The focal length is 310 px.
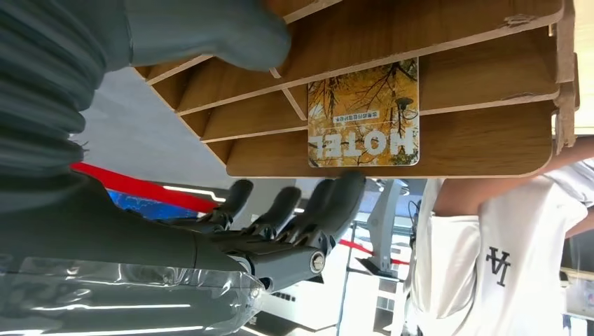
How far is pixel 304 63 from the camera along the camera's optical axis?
0.476ft

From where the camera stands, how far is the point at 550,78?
10.4 centimetres

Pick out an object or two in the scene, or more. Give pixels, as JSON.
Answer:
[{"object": "hotel card", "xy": [364, 115]}]

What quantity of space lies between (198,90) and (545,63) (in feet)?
0.589

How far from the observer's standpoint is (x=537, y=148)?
125 mm

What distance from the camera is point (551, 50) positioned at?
0.107 metres

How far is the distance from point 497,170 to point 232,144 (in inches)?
7.28

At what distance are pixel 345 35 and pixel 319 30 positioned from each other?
1.8cm

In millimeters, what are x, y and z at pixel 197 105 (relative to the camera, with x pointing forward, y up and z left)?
(198, 39, 63)

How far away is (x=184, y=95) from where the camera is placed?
0.711 ft

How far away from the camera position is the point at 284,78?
14.9 centimetres

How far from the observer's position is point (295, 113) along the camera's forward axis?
17.6 centimetres

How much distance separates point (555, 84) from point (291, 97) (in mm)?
106

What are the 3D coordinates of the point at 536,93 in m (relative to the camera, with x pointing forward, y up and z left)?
(0.105, 0.025, -0.081)

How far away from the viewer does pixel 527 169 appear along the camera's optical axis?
0.125 meters
